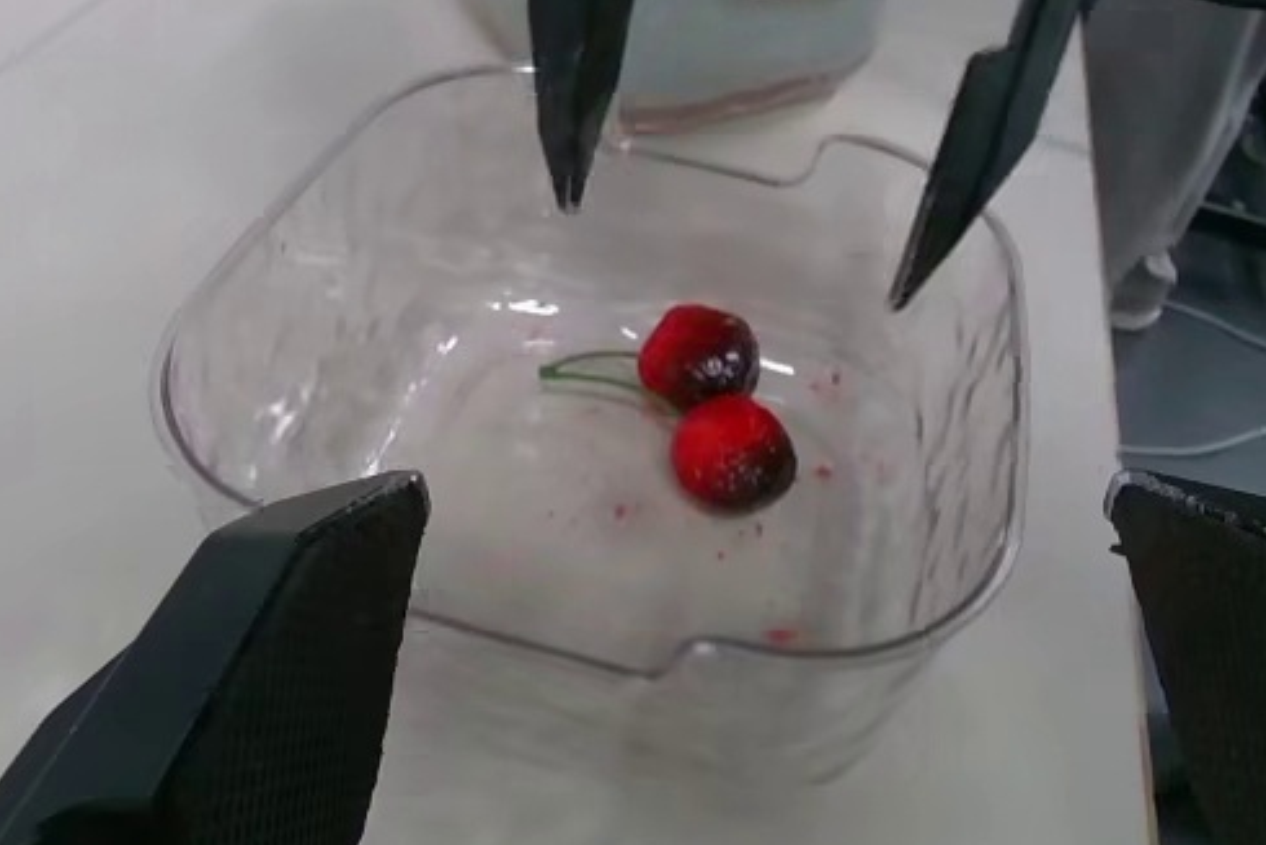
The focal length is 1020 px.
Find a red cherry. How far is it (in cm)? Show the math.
Location: (732, 448)
Opposite edges: (705, 402), (758, 508)
Size in pixels = √((758 - 705)² + (508 - 402)²) = 119 px
Actual size ≈ 3.0 cm
Distance = focal length × actual size / size in pixels = 1020 × 3.0 / 119 = 25.7 cm
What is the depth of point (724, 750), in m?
0.220
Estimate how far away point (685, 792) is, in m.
0.213
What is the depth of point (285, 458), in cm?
25.2
